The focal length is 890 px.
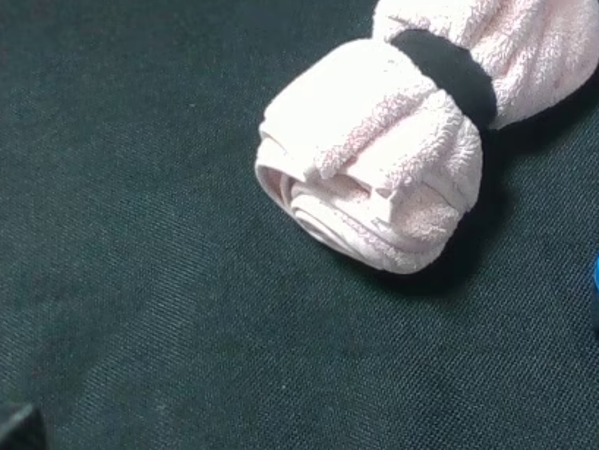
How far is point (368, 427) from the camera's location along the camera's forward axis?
375 mm

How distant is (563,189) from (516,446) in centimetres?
12.9

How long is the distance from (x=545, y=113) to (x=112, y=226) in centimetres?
22.8

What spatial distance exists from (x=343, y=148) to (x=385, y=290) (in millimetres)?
83

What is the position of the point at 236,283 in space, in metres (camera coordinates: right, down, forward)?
(-0.030, 0.028, 0.428)

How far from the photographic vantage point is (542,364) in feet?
1.231

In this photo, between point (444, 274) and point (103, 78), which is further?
point (103, 78)

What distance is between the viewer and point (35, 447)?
0.106 m

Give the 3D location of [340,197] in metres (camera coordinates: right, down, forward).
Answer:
(0.017, -0.012, 0.372)

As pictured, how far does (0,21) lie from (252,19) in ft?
0.528

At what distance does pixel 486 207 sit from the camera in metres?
0.424

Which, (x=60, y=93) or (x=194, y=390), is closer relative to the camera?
(x=194, y=390)

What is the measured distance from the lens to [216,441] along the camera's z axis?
0.386 m

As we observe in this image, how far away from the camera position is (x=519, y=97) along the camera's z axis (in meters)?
0.412

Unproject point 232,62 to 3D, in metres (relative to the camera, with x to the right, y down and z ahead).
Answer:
(-0.038, -0.092, 0.509)

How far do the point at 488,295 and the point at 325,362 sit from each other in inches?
3.13

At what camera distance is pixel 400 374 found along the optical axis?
1.264ft

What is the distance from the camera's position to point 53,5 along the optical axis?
56.5 centimetres

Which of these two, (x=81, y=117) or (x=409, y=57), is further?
(x=81, y=117)

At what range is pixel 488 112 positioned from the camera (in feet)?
1.342

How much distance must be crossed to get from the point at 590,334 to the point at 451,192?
86mm
